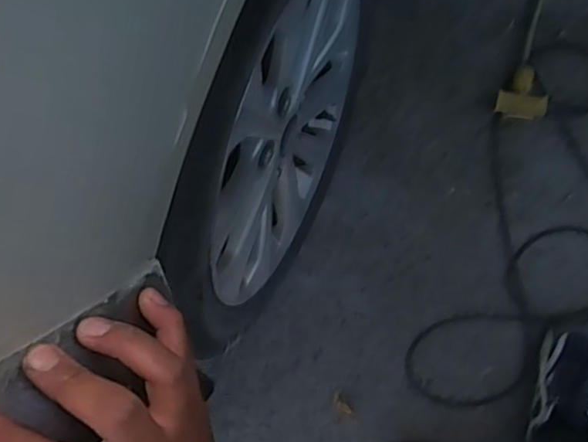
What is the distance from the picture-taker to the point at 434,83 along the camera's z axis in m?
0.96

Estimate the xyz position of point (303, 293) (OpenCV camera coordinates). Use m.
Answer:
(0.021, 0.132, 1.050)

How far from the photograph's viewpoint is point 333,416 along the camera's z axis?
1052 mm

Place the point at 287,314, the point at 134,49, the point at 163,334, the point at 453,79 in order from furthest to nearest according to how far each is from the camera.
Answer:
the point at 287,314 > the point at 453,79 > the point at 163,334 > the point at 134,49

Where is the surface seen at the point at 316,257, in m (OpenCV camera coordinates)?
(0.045, 0.067, 1.044)

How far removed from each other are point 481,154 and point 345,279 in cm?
32.9

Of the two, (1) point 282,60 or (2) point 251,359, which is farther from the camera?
(2) point 251,359

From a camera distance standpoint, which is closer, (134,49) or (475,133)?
(134,49)

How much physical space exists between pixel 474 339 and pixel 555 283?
0.572 feet

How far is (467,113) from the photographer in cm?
95.2

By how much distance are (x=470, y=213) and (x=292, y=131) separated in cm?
41.3

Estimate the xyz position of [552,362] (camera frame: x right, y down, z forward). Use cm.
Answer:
(43.7, 24.0, 91.6)

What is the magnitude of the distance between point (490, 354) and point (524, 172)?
0.33 m

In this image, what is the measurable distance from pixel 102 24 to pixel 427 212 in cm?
80.5

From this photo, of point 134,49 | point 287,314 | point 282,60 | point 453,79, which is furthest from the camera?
point 287,314

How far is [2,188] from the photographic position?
0.832 feet

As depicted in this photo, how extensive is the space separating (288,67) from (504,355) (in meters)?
0.65

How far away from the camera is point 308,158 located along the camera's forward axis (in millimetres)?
899

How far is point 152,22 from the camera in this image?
0.28 meters

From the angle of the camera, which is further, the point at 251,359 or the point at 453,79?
the point at 251,359

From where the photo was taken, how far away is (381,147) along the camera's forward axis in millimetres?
1001

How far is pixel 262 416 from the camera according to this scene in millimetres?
1083

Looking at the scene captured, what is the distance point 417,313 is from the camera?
3.338ft
